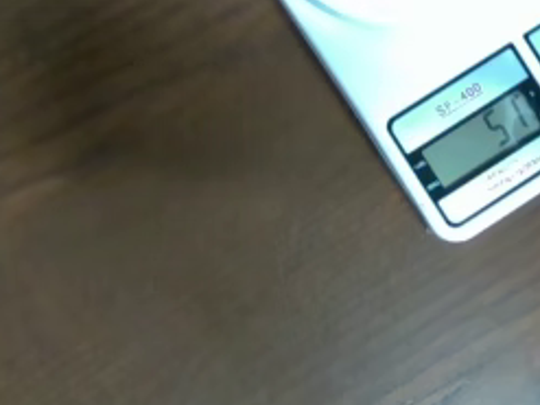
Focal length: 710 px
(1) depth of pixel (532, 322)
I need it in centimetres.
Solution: In this image, the depth of pixel (532, 322) is roughly 31.3 centimetres.
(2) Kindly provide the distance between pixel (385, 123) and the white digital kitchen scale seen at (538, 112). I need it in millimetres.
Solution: The real-world distance between pixel (385, 123) and the white digital kitchen scale seen at (538, 112) is approximately 68 millimetres.
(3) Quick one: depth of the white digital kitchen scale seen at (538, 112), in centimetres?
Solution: From the viewpoint of this photo, the white digital kitchen scale seen at (538, 112) is 30.8 centimetres away.
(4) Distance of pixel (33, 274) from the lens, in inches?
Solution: Pixel (33, 274) has a depth from the camera of 13.0 inches.
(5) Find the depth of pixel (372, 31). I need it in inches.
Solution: The range from the camera to pixel (372, 31) is 12.3 inches.
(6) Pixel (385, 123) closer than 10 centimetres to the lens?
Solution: No.
